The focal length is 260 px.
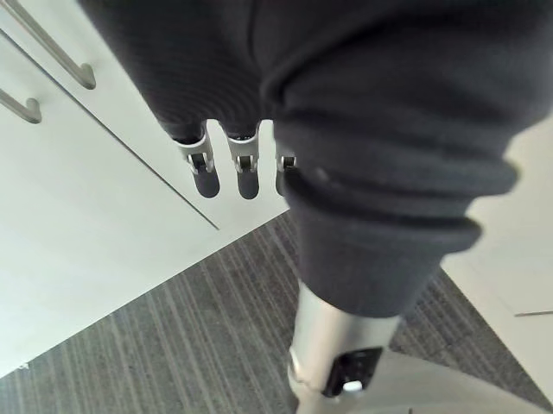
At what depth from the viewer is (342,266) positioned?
2.62 inches

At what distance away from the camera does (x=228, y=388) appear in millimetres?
533

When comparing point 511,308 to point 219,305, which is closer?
point 511,308

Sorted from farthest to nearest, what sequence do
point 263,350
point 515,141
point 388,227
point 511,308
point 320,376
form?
point 263,350, point 511,308, point 515,141, point 320,376, point 388,227

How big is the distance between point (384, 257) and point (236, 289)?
56.7cm

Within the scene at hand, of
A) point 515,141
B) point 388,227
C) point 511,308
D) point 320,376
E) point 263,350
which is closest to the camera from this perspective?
point 388,227

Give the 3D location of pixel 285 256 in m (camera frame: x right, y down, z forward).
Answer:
(0.001, 0.095, 0.589)

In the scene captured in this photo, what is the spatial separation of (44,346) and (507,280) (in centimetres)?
91.0

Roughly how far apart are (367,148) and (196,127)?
82 millimetres

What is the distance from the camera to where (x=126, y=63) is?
0.070m

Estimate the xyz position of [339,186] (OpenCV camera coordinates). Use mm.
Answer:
(13, -7, 62)

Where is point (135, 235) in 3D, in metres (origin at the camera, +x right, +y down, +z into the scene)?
(-0.261, 0.036, 0.455)

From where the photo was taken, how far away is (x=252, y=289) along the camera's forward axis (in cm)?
58.5

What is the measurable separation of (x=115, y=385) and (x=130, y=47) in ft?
2.395

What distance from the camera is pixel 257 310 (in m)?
0.570

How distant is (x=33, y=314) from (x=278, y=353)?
484mm

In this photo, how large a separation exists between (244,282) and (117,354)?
1.076 feet

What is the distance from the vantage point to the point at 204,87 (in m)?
0.076

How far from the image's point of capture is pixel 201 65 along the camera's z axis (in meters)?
0.068

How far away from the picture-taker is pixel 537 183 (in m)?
0.239

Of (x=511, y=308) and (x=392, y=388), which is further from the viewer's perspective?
(x=511, y=308)

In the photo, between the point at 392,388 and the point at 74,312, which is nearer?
the point at 392,388

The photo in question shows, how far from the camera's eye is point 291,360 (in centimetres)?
9.1
